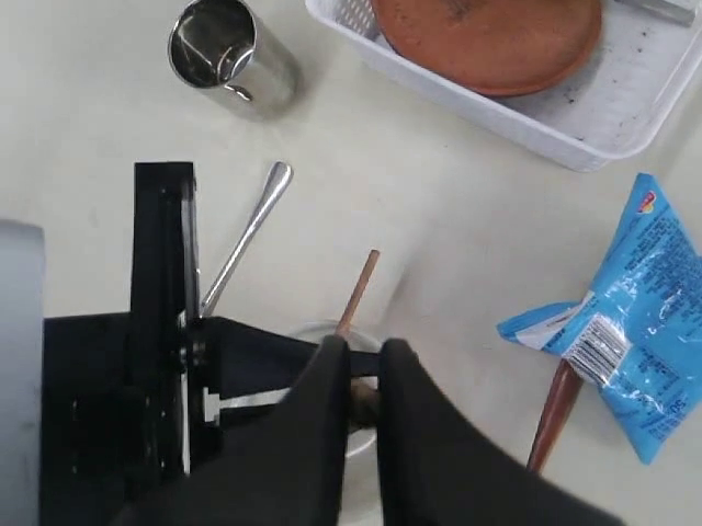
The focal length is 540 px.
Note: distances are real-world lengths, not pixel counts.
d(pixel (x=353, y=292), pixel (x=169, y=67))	25 cm.
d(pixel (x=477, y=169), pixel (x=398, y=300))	11 cm.
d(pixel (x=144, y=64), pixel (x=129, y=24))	4 cm.
